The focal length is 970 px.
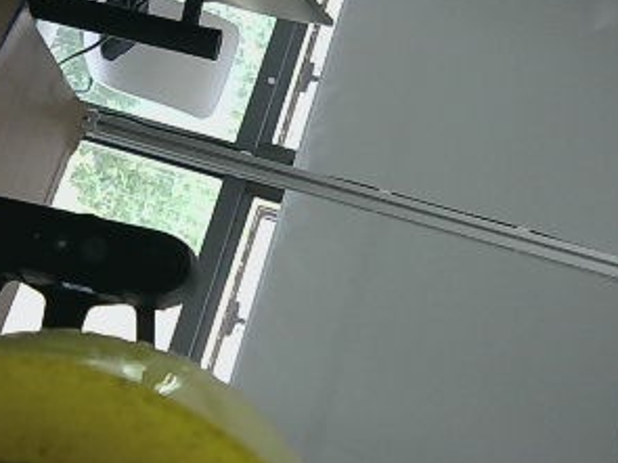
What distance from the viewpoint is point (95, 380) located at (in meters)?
0.155

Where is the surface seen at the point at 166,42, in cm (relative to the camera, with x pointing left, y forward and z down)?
(18.2, 122.5, -24.2)

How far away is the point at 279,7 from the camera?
116.8cm

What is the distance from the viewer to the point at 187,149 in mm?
1569

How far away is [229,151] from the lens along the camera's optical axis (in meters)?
1.547

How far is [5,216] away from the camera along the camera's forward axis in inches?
12.40

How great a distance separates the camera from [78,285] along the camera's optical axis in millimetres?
320

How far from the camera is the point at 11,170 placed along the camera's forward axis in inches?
50.50

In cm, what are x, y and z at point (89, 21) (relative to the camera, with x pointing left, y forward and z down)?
(28.2, 121.8, -26.9)

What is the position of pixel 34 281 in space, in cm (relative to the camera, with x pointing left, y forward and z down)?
(9.2, 32.4, 1.7)

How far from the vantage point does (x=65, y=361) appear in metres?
0.157

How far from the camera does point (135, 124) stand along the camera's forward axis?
1578 millimetres
